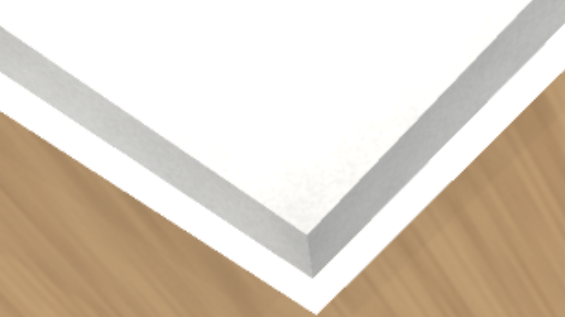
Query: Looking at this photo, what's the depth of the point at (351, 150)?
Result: 13.8 cm
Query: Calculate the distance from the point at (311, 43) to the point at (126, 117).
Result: 2.8 cm
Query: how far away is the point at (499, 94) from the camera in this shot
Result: 12.2 cm
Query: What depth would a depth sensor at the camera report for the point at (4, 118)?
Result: 13.6 cm
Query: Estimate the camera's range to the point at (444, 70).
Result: 13.3 cm
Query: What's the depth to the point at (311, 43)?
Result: 13.0 cm
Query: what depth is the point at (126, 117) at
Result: 13.2 cm
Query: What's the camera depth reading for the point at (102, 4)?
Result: 12.6 cm
